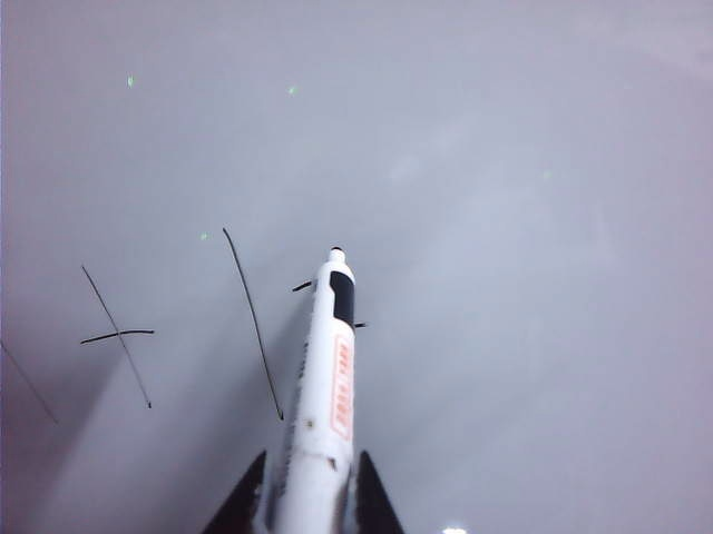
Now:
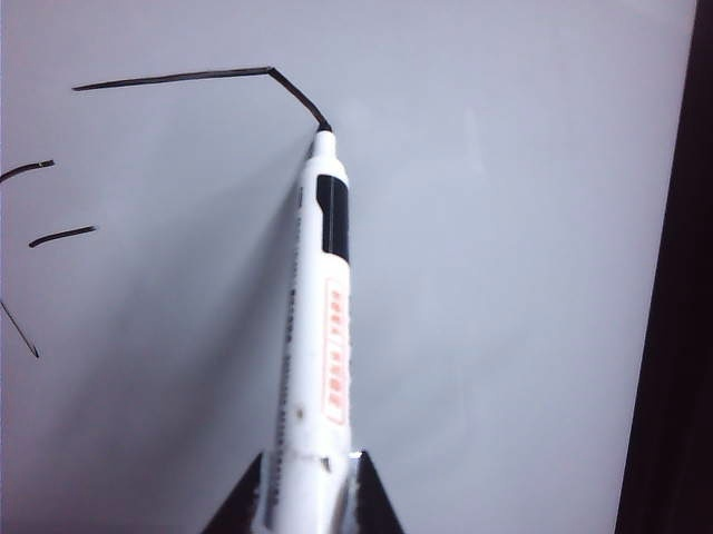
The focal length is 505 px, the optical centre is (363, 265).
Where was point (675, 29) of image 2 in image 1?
out of view
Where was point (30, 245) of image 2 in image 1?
hidden
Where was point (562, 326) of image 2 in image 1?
out of view
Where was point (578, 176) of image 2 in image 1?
out of view
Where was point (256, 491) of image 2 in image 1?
on the gripper
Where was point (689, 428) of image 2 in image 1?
out of view
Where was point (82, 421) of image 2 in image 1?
hidden
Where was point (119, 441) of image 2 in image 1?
hidden
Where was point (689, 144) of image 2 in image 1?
out of view
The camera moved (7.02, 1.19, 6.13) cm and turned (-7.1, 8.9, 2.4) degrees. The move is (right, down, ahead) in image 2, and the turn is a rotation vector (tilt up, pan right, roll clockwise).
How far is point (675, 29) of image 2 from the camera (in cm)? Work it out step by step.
Match in image 1: out of view, so can't triangulate
Depth by eye ~ 13.7 cm
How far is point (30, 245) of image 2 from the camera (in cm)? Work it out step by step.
Match in image 1: hidden, so can't triangulate
Depth by eye ~ 20.8 cm
